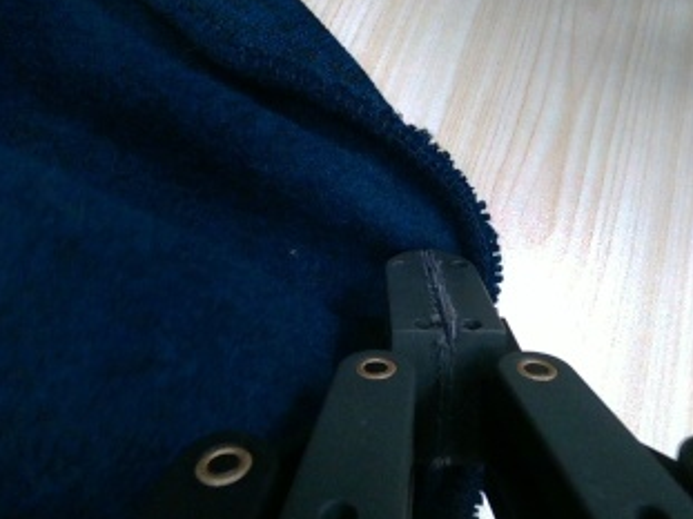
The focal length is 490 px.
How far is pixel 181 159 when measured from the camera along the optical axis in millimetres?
101

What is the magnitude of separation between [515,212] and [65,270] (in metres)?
0.11

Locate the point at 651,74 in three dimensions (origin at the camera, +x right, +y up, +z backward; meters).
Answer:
(0.106, 0.064, -0.159)

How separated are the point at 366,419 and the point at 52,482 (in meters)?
0.06

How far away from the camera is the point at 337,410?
6.3 cm

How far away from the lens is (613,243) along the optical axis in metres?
0.14

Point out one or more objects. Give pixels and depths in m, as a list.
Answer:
- blue fabric (188, 270): 0.096 m

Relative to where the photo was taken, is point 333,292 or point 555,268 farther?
point 555,268

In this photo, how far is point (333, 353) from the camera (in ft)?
0.31

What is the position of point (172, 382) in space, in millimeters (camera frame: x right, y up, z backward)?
(-31, -22, -90)

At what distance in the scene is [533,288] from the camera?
0.417 ft

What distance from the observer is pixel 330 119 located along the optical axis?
0.11m

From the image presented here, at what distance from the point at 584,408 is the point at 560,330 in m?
0.07

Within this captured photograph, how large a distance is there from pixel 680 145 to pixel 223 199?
14.6cm

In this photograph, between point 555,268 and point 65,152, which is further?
point 555,268

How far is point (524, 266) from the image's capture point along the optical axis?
0.424 feet

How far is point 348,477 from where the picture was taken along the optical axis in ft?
0.17

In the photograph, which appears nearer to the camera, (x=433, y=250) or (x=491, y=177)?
(x=433, y=250)
